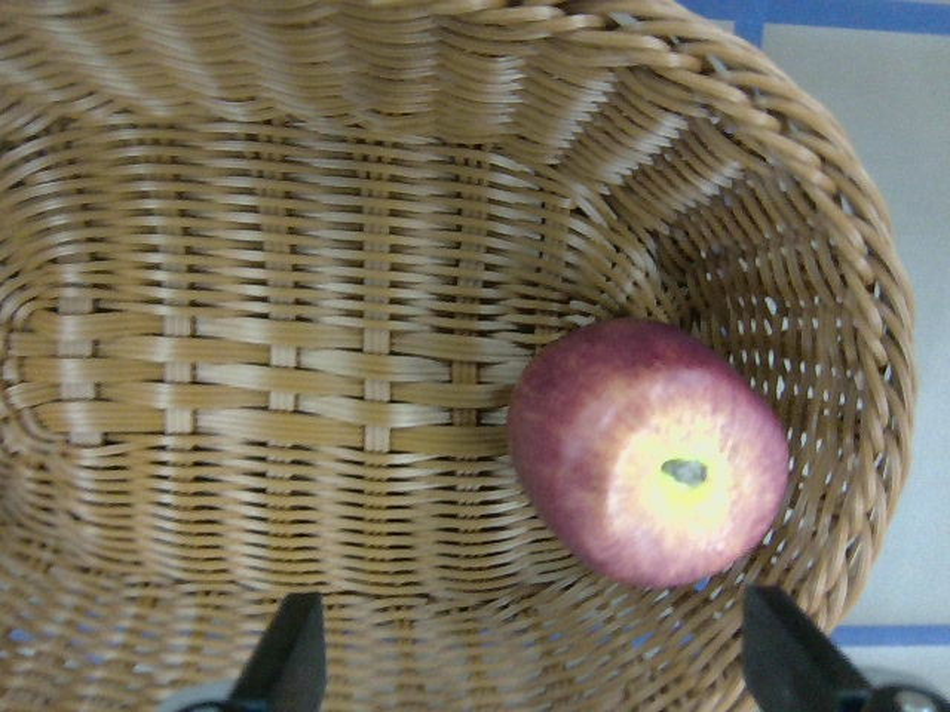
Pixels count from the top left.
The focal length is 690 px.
Measured sideways from the fingers, the position of the red apple located at 650,456 is 0.03 metres to the right.
In the wrist camera image, the vertical offset of the red apple located at 650,456 from the gripper's pointing line is 0.03 metres up.
The remaining forward travel before the fingers are even with the red apple located at 650,456 is 0.02 metres.
